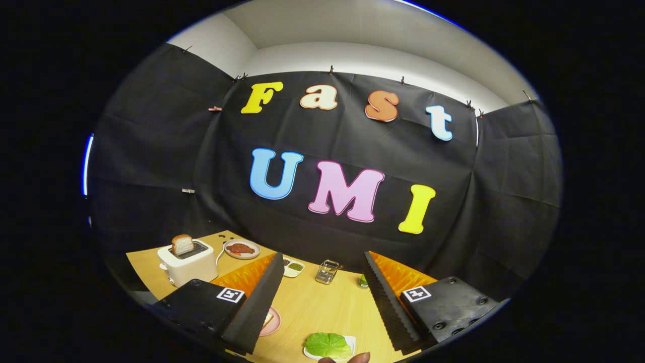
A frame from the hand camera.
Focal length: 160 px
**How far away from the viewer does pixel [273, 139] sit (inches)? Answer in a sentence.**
From the lens, pixel [273, 139] is about 34.5 in away.

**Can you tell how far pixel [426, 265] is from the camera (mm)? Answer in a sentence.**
Pixel [426, 265] has a depth from the camera of 716 mm.

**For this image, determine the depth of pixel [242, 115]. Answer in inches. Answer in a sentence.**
From the viewpoint of this photo, pixel [242, 115] is 36.5 in away.

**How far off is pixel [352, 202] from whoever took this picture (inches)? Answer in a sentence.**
Pixel [352, 202] is at a depth of 31.5 in.

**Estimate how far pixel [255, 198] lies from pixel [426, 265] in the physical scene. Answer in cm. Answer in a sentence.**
Measured point to point, pixel [426, 265] and pixel [255, 198] are 108.0 cm apart.

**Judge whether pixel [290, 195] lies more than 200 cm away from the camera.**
no

